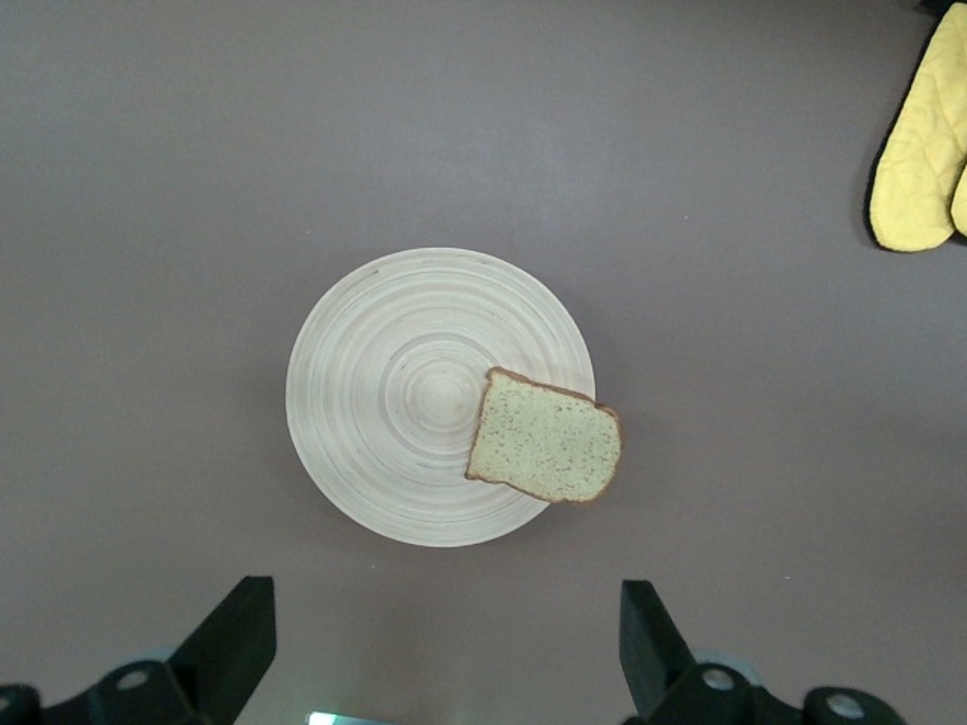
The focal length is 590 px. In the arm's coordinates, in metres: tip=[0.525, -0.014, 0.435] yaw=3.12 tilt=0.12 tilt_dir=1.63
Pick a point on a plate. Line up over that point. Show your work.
Plate: pixel (398, 346)
Where the gripper would land: (473, 344)
Gap right in the picture ~ -0.075 m
Gap up in the picture ~ -0.001 m
Picture right, in the arm's axes = (cos(yaw), sin(yaw)) = (cos(3.12), sin(3.12)) = (-1.000, 0.022)
Picture up, in the arm's axes = (-sin(yaw), cos(yaw)) = (-0.022, -1.000)
Move = gap right * picture right + gap up * picture up = -0.075 * (-1.000, 0.022) + (-0.001) * (-0.022, -1.000) = (0.075, -0.001) m
Goal = tip + move = (0.525, -0.014) + (0.075, -0.001) = (0.600, -0.015) m
Distance to move = sqrt(0.075**2 + (-0.001)**2) = 0.075 m
Lined up before moving (within 0.02 m)? 0.075 >= 0.02, so no
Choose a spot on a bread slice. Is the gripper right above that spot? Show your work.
Bread slice: pixel (546, 441)
Where the gripper would land: (473, 344)
Gap right in the picture ~ 0.068 m
Gap up in the picture ~ -0.091 m
Picture right, in the arm's axes = (cos(yaw), sin(yaw)) = (cos(3.12), sin(3.12)) = (-1.000, 0.022)
Picture up, in the arm's axes = (-sin(yaw), cos(yaw)) = (-0.022, -1.000)
Move = gap right * picture right + gap up * picture up = 0.068 * (-1.000, 0.022) + (-0.091) * (-0.022, -1.000) = (-0.066, 0.092) m
Goal = tip + move = (0.525, -0.014) + (-0.066, 0.092) = (0.459, 0.078) m
Distance to move = sqrt((-0.066)**2 + 0.092**2) = 0.113 m
Lined up (within 0.02 m)? 0.113 >= 0.02, so no
